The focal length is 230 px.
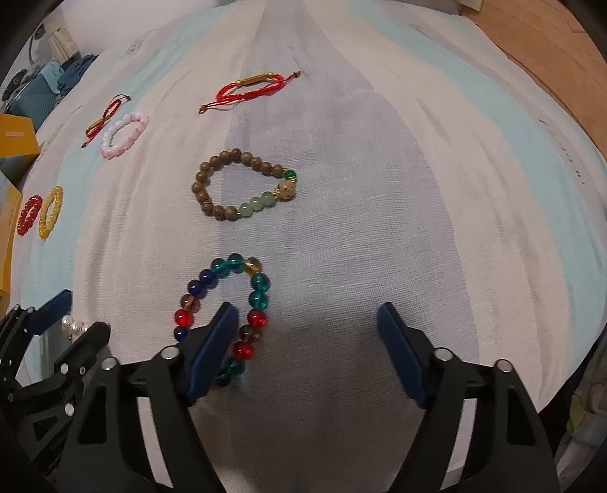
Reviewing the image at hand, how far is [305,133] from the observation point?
162 mm

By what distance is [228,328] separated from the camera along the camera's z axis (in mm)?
96

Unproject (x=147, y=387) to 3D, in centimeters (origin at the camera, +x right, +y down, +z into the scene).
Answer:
(-5.1, 4.4, 5.0)

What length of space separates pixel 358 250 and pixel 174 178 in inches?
5.42

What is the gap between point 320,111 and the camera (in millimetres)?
174

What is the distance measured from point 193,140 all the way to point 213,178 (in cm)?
5.3

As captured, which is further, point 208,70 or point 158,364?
point 208,70

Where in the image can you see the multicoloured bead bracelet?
[258,299]

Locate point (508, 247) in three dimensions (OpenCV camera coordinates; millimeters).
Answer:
(148, 0, 128)

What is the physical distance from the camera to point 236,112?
6.84 inches

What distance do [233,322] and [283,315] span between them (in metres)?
0.026

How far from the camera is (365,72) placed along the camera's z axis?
0.215 meters

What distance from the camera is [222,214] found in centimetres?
13.2

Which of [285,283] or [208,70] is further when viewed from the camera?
[208,70]

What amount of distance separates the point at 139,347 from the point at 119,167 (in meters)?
0.162

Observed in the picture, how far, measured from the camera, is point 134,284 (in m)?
0.116

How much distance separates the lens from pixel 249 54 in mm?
253

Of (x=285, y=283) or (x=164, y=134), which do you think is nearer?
(x=285, y=283)
